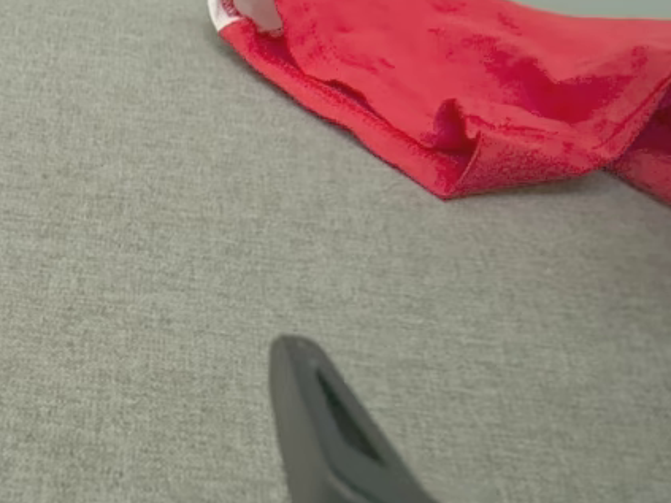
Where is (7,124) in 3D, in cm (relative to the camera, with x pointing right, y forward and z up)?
(-9.9, 22.7, 4.1)

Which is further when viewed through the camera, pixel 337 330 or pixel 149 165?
pixel 149 165

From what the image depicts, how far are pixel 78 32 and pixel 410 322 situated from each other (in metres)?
0.169

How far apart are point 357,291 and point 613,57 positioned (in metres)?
0.128

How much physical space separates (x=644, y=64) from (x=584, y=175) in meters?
0.037

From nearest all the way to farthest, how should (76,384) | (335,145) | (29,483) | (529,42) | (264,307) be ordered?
(29,483)
(76,384)
(264,307)
(335,145)
(529,42)

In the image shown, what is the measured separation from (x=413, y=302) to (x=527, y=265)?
4.3 cm

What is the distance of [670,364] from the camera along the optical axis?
23.1cm

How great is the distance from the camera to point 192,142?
247 mm

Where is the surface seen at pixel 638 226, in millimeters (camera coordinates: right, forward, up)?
(90, 278, 7)

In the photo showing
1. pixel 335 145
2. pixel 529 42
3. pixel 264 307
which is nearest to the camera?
pixel 264 307

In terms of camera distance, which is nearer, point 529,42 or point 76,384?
point 76,384

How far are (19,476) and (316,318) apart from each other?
3.42 inches

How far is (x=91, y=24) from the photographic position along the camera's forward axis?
0.295 meters

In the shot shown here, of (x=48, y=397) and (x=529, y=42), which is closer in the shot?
(x=48, y=397)

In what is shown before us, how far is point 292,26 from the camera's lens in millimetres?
297

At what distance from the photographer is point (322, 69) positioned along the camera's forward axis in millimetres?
291

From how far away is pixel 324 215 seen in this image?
23.7 cm

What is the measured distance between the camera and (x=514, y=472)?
0.615 ft

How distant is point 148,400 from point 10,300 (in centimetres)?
4.4

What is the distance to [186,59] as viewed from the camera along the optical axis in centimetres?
28.9

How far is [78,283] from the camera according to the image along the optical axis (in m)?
0.187

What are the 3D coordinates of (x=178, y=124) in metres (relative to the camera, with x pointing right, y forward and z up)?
(-0.050, 0.252, 0.042)
